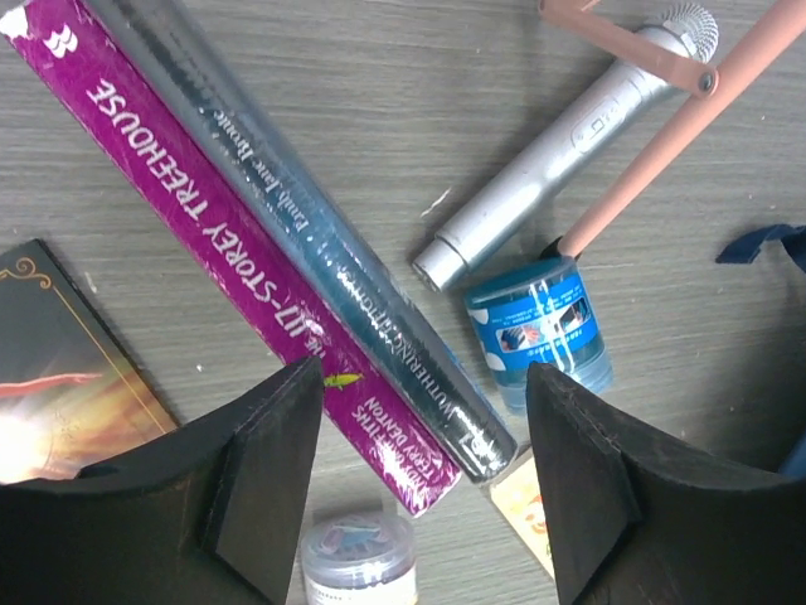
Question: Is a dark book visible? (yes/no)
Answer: Yes.

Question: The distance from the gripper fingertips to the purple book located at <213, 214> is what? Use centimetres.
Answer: 8.0 centimetres.

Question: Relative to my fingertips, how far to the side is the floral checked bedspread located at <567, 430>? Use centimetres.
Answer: Not found.

